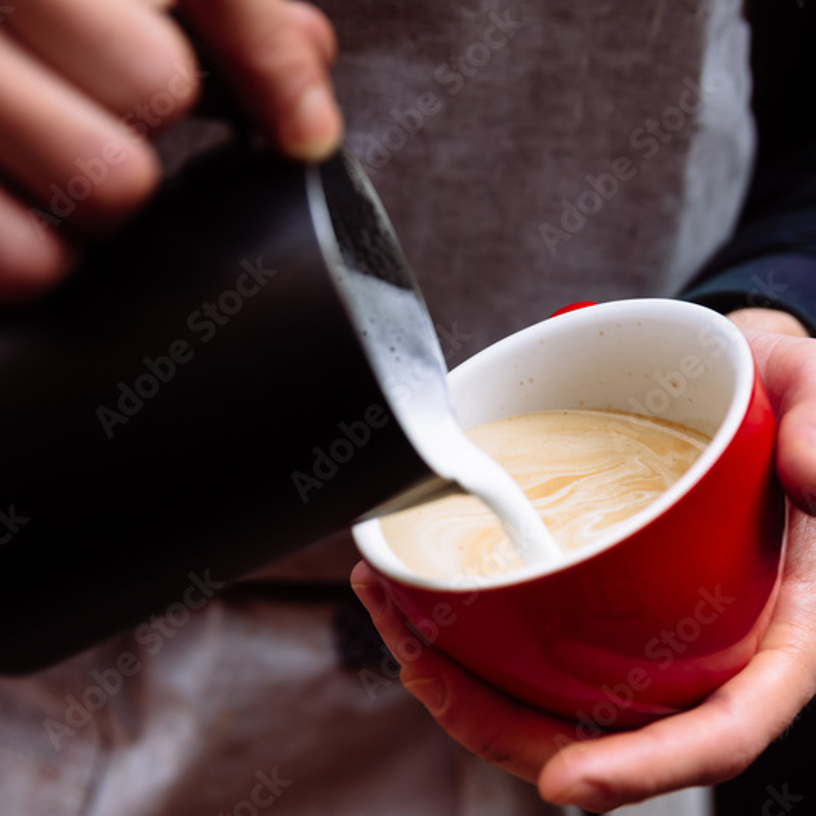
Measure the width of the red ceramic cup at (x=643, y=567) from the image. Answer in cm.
9.0
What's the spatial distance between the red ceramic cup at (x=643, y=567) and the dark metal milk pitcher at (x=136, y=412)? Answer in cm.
10.0
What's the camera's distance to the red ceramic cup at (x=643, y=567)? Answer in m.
0.252
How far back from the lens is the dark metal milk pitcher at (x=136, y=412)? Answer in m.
0.221
